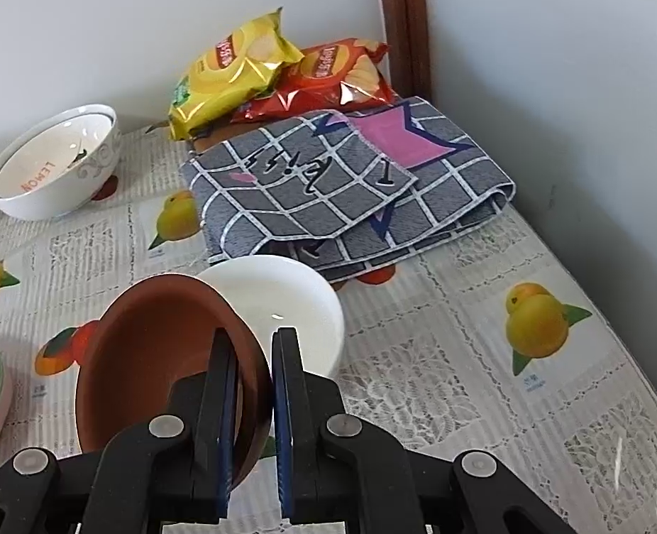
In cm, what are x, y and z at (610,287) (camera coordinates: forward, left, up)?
(43.5, -33.3, -3.0)

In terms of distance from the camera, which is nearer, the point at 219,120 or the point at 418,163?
the point at 418,163

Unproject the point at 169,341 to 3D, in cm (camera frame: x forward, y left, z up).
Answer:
(12.5, 4.7, -2.3)

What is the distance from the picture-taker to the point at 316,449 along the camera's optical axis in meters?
0.080

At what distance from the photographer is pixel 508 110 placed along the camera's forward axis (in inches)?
19.83

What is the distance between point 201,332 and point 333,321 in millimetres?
150

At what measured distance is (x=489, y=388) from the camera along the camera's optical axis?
28.1 centimetres

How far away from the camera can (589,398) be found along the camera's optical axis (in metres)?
0.261

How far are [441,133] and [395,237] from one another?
0.126 m

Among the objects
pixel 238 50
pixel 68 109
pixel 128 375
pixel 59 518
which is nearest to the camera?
pixel 59 518

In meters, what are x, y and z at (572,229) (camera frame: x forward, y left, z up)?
(0.474, -0.301, 0.038)

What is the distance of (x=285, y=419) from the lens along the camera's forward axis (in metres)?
0.086

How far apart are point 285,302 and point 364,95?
26.0 centimetres

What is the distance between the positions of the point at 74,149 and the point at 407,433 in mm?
533

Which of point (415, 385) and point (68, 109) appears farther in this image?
point (68, 109)

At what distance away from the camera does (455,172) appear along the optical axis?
0.362m

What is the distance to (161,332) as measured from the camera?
0.407ft

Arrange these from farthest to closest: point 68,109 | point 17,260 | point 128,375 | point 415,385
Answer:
point 68,109 > point 17,260 > point 415,385 > point 128,375

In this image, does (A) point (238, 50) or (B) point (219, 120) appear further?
(B) point (219, 120)

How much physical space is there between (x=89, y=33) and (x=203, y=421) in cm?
58.6

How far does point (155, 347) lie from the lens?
125mm

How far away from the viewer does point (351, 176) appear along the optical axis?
0.393 m

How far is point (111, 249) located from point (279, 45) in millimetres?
281
